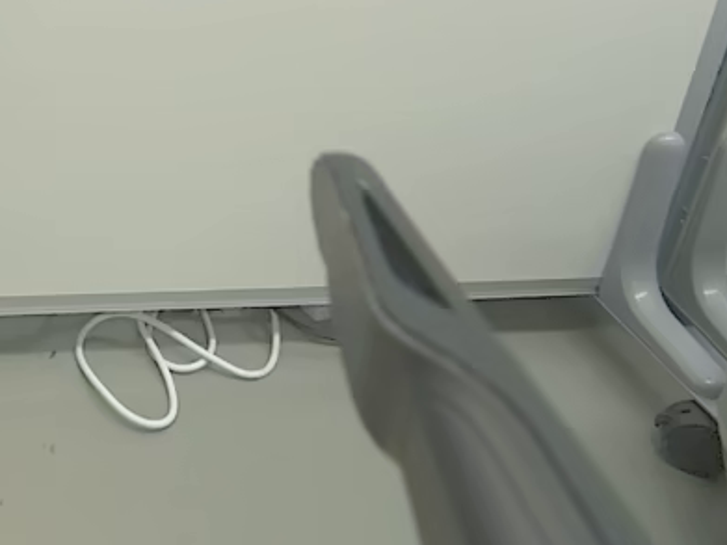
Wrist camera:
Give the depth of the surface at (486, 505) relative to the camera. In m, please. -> That's 0.070 meters.
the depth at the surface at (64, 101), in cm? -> Roughly 68.8 centimeters from the viewpoint.
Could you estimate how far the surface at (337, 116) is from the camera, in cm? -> I'd estimate 77.5 centimeters.
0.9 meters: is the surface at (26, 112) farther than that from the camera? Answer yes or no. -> no
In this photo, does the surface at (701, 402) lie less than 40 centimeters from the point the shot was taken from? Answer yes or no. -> no
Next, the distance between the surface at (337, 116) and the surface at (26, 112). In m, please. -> Somewhere around 0.262 meters.
